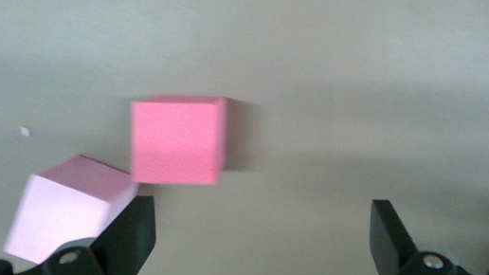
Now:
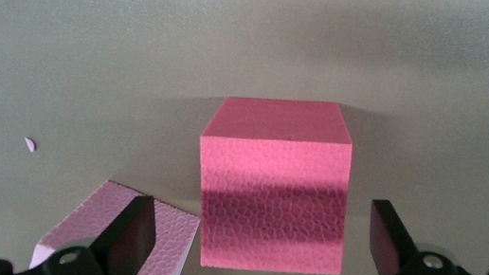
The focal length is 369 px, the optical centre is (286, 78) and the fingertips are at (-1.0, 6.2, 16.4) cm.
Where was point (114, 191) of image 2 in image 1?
[81, 159]
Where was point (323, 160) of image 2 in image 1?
[202, 114]
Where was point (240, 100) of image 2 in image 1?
[161, 95]
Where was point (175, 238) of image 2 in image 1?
[121, 182]
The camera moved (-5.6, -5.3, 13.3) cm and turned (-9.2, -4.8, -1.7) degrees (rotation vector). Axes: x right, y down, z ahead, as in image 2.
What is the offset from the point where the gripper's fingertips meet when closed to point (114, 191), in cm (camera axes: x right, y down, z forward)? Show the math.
Match in image 1: (81, 159)
Lens distortion: small
Without the rotation = (81, 159) rotated by (9.2, 4.8, 1.7) degrees = (122, 91)
Disparity in y = 91 − 191 = -100 px
Pixels from centre = 91 − 78 = 13 px
Depth = (focal length × move down − pixels from centre × move ahead) / disparity = (369 × (-5.3) − 13 × 13.3) / (-100) = (-1955.7 − 172.9) / (-100) = -2128.6 / (-100) = 21.3 cm
Right of the camera = (x − centre x) × depth / focal length = (114 − 286) × 21.3 / 369 = -9.9 cm
Down from the camera = (y − centre y) × depth / focal length = (191 − 78) × 21.3 / 369 = 6.5 cm
Offset = (right, down, depth) − fingertips = (-9.9, 6.5, 21.3) − (-1.0, 6.2, 16.4) = (-8.9, 0.3, 4.9) cm
Between the fingers? no
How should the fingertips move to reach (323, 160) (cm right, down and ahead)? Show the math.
Match in image 1: (202, 114)
Lens distortion: small
Without the rotation = (202, 114) rotated by (9.2, 4.8, 1.7) degrees = (234, 52)
Disparity in y = 52 − 160 = -108 px
Pixels from centre = 52 − 78 = -26 px
Depth = (focal length × move down − pixels from centre × move ahead) / disparity = (369 × (-5.3) − (-26) × 13.3) / (-108) = (-1955.7 − (-345.8)) / (-108) = -1609.9 / (-108) = 14.9 cm
Right of the camera = (x − centre x) × depth / focal length = (323 − 286) × 14.9 / 369 = 1.5 cm
Down from the camera = (y − centre y) × depth / focal length = (160 − 78) × 14.9 / 369 = 3.3 cm
Offset = (right, down, depth) − fingertips = (1.5, 3.3, 14.9) − (-1.0, 6.2, 16.4) = (2.5, -2.9, -1.5) cm
Between the fingers? no
